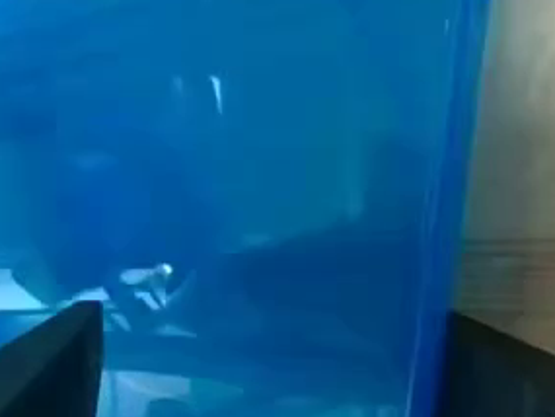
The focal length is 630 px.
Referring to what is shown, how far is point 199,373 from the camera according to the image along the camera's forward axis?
0.13 metres

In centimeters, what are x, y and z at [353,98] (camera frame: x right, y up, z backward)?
(1.2, 1.8, -10.4)

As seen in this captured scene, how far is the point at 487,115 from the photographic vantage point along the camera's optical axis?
9.4cm

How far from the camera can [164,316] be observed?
134mm

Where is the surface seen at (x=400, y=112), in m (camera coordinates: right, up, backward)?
(0.019, 0.015, -0.101)

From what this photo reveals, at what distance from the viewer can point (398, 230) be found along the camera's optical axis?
10.7 cm

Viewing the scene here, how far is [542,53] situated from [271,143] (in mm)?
45

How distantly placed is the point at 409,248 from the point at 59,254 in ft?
0.27

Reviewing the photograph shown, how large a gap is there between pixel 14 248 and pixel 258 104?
0.252ft

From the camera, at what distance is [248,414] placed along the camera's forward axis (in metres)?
0.13

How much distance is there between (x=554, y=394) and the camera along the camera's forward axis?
0.237ft

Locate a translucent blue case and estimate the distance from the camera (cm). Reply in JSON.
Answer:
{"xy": [176, 211], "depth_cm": 12.6}

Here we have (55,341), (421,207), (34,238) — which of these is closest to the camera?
(55,341)

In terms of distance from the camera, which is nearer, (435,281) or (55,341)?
(55,341)

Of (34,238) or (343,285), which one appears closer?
(343,285)

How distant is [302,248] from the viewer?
116 mm

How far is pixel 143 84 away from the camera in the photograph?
122 mm
